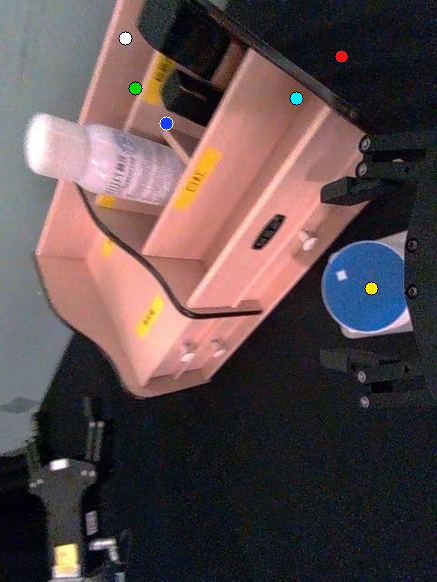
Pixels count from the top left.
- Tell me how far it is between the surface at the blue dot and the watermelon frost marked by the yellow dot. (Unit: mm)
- 193mm.
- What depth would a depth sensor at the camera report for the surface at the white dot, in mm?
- 263mm.
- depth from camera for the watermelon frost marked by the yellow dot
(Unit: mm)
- 204mm.
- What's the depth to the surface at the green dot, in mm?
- 294mm.
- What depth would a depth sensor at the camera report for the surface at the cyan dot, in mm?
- 239mm.
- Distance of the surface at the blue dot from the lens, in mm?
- 273mm.
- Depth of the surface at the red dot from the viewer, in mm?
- 273mm.
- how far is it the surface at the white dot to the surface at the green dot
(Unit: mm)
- 37mm.
